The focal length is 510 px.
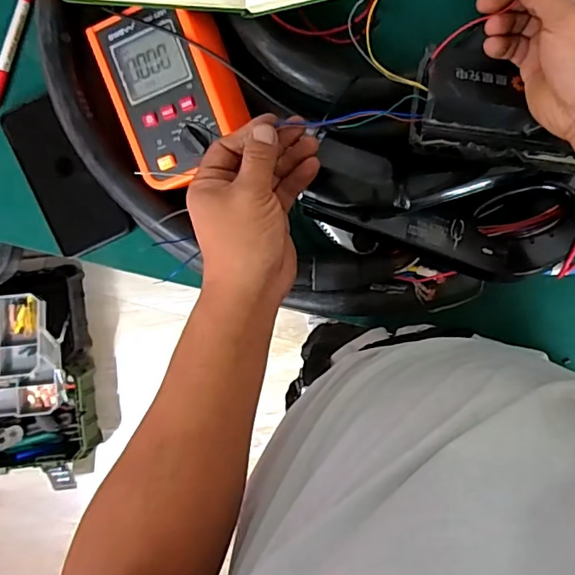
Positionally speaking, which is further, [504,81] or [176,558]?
[504,81]

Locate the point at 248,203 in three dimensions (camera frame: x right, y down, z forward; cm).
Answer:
(-2.2, -5.8, 33.5)

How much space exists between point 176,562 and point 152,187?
0.306 meters

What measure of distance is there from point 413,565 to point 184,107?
0.389 metres

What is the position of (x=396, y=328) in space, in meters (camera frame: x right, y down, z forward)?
(0.113, 0.036, 0.500)

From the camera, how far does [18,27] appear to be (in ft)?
1.783

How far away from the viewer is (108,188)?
49.3cm

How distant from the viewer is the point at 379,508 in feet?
0.836

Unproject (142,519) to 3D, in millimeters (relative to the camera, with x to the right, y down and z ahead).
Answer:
(-76, 127, 319)

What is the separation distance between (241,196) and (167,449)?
15.9 cm

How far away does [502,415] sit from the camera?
29.8cm

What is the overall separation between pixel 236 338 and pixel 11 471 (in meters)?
1.361

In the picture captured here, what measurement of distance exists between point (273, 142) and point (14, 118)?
34.0 cm

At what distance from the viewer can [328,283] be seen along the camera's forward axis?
478mm

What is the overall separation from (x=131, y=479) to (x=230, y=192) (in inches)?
7.14

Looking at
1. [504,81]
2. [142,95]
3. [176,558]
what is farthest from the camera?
[142,95]

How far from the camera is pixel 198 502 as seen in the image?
0.327 meters

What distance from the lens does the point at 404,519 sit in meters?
0.240

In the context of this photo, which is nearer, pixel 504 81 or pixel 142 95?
pixel 504 81

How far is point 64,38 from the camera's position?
48.8 centimetres

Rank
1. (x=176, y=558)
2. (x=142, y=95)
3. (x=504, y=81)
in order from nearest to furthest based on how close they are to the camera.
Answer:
(x=176, y=558)
(x=504, y=81)
(x=142, y=95)

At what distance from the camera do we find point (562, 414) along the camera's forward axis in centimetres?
30.1
